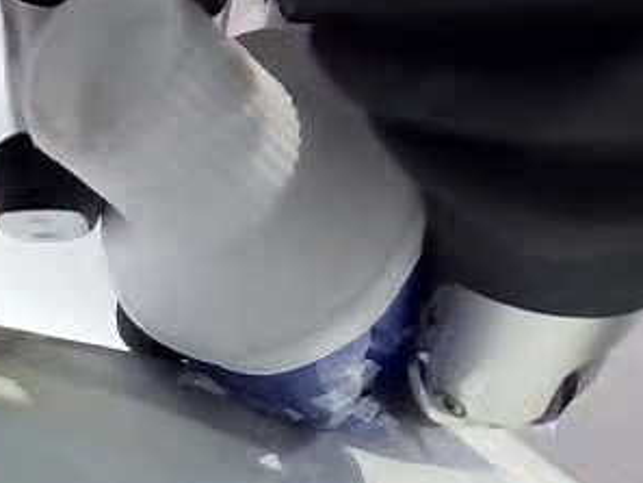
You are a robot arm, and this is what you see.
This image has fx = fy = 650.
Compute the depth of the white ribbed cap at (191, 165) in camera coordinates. ~79 mm.
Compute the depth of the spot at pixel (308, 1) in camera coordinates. ~67 mm.
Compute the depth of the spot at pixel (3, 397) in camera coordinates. ~66 mm.
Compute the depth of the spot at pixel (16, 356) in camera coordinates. ~73 mm.
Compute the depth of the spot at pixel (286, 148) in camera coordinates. ~85 mm.
